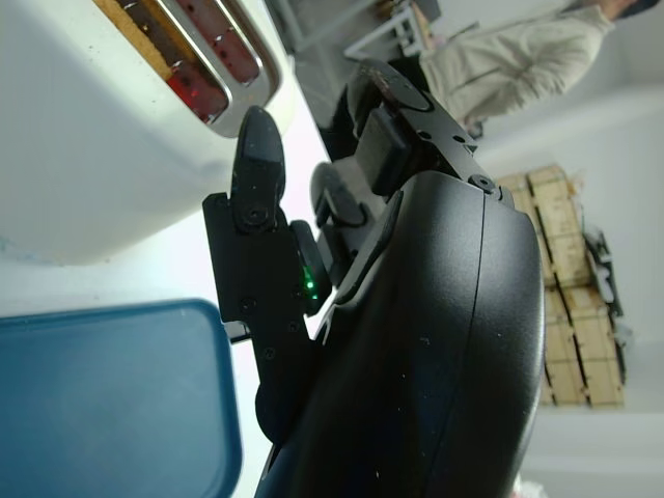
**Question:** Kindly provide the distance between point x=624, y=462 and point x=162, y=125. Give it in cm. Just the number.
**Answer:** 385.2

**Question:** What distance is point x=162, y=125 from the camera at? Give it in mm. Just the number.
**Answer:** 108

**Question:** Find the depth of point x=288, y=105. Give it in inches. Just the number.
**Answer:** 7.2

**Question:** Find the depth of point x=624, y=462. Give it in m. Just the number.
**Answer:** 2.415

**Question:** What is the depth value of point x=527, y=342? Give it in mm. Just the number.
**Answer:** 61

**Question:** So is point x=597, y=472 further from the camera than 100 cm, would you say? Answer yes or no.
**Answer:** yes

